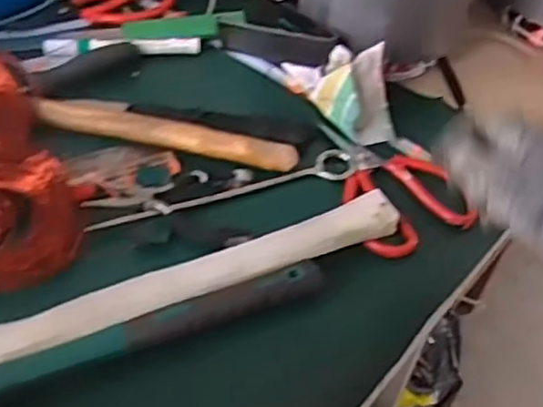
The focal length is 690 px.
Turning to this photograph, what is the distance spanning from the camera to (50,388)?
0.435m

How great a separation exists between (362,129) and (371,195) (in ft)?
0.365

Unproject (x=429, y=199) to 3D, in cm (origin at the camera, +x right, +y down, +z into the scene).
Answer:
(12.8, -0.2, 55.5)

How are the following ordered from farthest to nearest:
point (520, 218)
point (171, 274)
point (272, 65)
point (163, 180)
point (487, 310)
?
1. point (487, 310)
2. point (272, 65)
3. point (163, 180)
4. point (171, 274)
5. point (520, 218)

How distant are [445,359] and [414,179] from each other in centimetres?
46.5

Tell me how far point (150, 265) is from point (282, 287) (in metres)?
0.099

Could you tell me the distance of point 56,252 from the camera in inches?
19.38

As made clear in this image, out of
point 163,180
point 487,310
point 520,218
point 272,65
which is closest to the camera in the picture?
point 520,218

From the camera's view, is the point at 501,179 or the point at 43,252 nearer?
the point at 501,179

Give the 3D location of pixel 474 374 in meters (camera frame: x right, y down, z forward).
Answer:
(0.361, 0.306, 1.206)

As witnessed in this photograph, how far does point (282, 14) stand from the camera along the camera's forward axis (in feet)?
2.224

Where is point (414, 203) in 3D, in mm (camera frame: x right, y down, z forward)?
(115, 1, 553)

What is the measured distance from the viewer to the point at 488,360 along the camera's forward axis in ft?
3.958

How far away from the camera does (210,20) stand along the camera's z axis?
66.5 cm

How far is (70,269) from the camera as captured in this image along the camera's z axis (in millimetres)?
493

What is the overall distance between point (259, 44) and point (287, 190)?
7.25 inches

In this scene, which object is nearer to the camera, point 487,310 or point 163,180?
point 163,180

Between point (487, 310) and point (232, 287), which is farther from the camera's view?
point (487, 310)

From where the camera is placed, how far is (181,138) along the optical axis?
564 mm

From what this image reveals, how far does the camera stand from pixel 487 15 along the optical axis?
28.86 inches

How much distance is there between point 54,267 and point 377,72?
311 mm

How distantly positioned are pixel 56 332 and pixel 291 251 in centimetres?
16.6

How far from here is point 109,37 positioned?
664mm
